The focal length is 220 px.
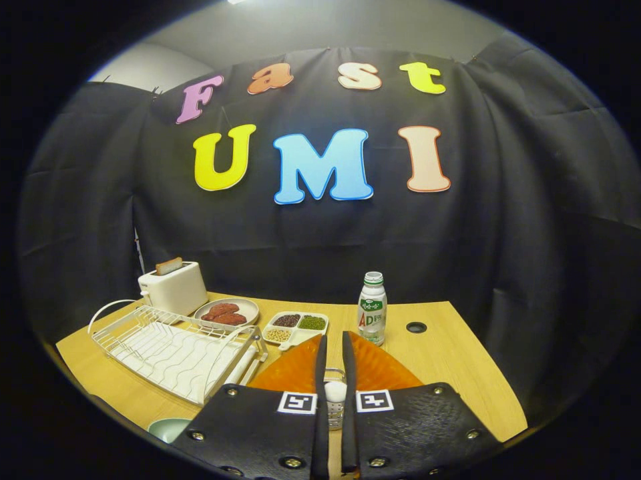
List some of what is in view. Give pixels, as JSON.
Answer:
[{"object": "orange mat", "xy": [372, 367]}, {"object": "small mesh basket", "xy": [336, 395]}]

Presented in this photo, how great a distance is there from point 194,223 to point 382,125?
0.839 metres

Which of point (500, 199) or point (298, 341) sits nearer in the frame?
point (298, 341)

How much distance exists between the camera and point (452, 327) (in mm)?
444

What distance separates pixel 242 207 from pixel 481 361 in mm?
882

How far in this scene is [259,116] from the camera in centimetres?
69.9

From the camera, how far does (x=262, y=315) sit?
592 millimetres

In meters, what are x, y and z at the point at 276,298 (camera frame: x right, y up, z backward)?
(-0.174, -0.255, -0.804)

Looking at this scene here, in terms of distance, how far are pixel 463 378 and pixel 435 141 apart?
0.810 metres

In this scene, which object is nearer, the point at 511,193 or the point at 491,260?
the point at 511,193

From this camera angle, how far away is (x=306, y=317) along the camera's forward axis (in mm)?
557

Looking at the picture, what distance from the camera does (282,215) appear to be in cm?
75.1

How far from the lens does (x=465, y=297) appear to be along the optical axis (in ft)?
2.253

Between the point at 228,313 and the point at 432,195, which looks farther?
the point at 432,195

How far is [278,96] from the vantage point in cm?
67.6

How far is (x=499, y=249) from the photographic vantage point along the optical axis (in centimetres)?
59.1

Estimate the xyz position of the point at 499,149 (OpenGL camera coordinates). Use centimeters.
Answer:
(65.0, 40.4, -53.4)

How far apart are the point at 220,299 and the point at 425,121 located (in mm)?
1044
